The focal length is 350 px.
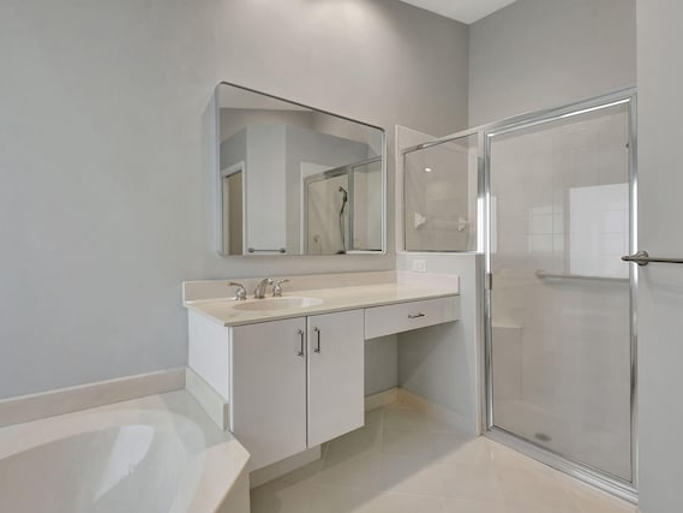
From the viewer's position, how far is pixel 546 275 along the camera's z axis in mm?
1936

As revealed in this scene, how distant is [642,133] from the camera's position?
3.67 feet

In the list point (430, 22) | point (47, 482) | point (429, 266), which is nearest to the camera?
point (47, 482)

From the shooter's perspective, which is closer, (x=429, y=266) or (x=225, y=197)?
(x=225, y=197)

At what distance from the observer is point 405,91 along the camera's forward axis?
260 cm

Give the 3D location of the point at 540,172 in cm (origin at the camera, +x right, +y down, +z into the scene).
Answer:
(112, -47, 197)

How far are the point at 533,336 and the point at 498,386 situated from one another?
0.36 metres

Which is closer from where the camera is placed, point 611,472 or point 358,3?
point 611,472

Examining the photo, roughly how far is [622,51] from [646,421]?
2.15 m

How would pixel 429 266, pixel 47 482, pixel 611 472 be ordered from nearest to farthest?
pixel 47 482
pixel 611 472
pixel 429 266

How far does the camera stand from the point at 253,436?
137cm

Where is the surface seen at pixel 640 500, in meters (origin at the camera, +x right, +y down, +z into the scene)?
(0.99, 0.81, 1.15)

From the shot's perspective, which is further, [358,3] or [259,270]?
[358,3]

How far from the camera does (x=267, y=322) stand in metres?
1.39

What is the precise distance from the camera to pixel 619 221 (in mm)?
1643

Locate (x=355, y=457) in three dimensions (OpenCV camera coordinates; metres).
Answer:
(0.08, 1.07, 1.89)

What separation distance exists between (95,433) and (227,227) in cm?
100

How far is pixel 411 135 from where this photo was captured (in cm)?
262

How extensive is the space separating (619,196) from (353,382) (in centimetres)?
153

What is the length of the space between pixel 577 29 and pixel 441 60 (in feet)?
3.01

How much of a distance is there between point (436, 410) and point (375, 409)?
421 millimetres

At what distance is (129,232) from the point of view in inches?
63.5

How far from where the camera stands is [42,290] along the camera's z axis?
1468 mm
